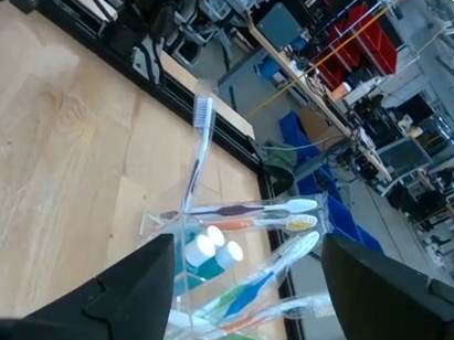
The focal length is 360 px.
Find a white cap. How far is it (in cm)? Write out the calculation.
Position in the image: (198, 251)
Edges: (185, 259), (212, 240)
Apparent size = √((212 - 185)² + (259 - 240)²) = 33 px
Physical size ≈ 3.3 cm
Depth = focal length · physical size / apparent size = 360 · 3.3 / 33 = 36.0 cm
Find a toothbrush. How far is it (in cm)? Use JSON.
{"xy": [298, 205], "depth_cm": 36.6}
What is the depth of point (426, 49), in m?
4.819
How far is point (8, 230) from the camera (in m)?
0.301
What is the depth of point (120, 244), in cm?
38.3
